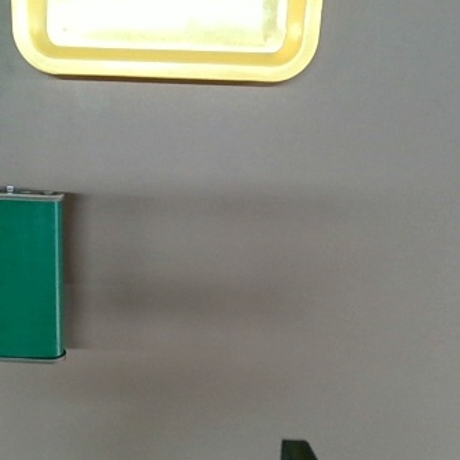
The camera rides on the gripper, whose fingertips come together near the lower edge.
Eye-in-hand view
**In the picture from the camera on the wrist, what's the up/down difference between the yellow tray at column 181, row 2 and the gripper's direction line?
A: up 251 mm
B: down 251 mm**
A

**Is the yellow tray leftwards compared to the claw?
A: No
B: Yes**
A

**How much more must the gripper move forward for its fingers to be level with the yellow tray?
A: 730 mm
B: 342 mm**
B

